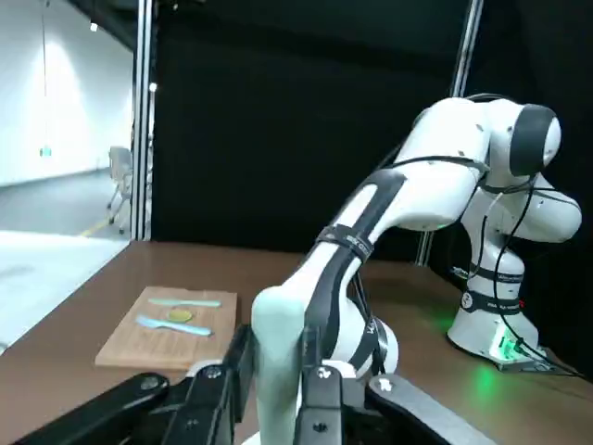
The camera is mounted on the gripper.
extra camera distance pixel (225, 251) compared to pixel (129, 324) - 61 cm
the pale spoon at pixel (278, 352)-pixel (72, 245) closer to camera - the pale spoon at pixel (278, 352)
pixel (280, 263) observed depth - 129 cm
range pixel (280, 263) to the pale spoon at pixel (278, 352) - 115 cm
